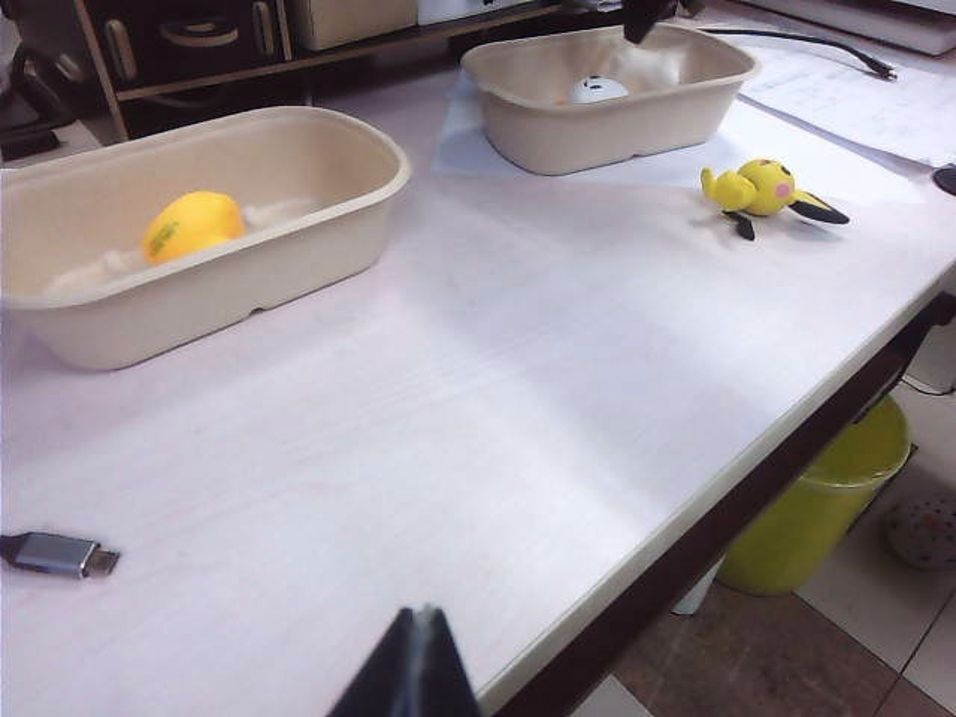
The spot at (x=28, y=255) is 1.8 centimetres above the table.
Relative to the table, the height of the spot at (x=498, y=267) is 0.0 centimetres.
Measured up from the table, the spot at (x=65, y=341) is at 2.2 centimetres.
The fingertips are 10.2 centimetres off the table.
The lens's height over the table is 19.4 centimetres.
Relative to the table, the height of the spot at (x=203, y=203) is 3.5 centimetres.
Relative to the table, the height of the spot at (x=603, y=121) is 3.8 centimetres.
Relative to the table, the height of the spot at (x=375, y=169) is 3.1 centimetres.
